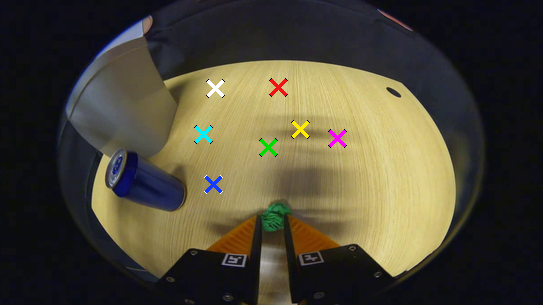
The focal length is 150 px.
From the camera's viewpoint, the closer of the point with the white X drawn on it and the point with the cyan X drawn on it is the point with the cyan X drawn on it.
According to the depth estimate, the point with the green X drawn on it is 24 cm from the camera.
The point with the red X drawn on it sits 33 cm from the camera.
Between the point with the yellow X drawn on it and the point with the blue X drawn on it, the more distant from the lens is the point with the yellow X drawn on it.
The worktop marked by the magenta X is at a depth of 24 cm.
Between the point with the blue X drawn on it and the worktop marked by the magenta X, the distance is 23 cm.
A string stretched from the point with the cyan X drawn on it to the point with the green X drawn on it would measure 14 cm.
